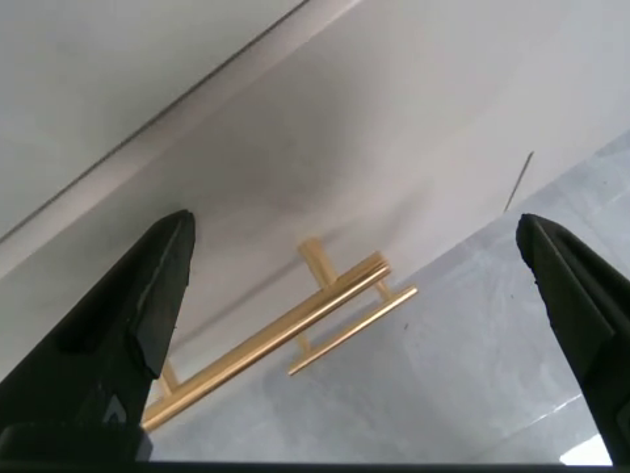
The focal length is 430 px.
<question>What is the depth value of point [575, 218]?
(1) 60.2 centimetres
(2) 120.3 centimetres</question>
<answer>1</answer>
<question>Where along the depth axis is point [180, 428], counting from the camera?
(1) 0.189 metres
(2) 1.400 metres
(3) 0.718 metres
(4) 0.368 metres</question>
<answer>3</answer>
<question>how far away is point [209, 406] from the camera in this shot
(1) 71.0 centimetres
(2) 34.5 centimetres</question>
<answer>1</answer>
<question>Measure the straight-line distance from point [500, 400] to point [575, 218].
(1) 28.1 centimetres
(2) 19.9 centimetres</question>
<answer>1</answer>
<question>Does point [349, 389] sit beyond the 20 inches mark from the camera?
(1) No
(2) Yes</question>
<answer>2</answer>
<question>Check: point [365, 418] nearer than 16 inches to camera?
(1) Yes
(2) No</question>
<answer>2</answer>
